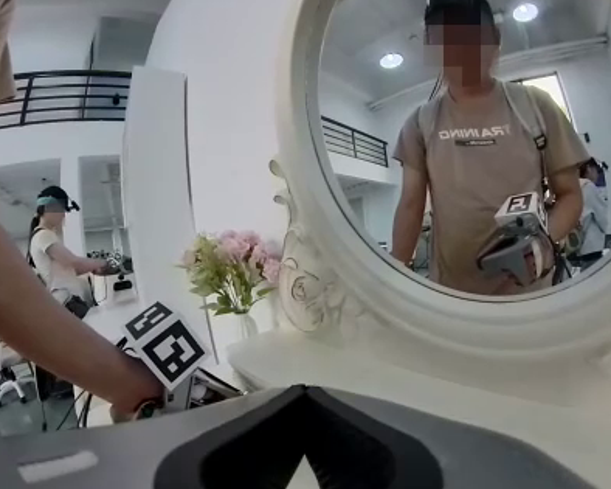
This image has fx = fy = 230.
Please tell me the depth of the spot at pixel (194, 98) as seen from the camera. 86 centimeters
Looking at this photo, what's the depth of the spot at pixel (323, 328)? 36 centimeters
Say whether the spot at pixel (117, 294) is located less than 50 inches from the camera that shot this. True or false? false
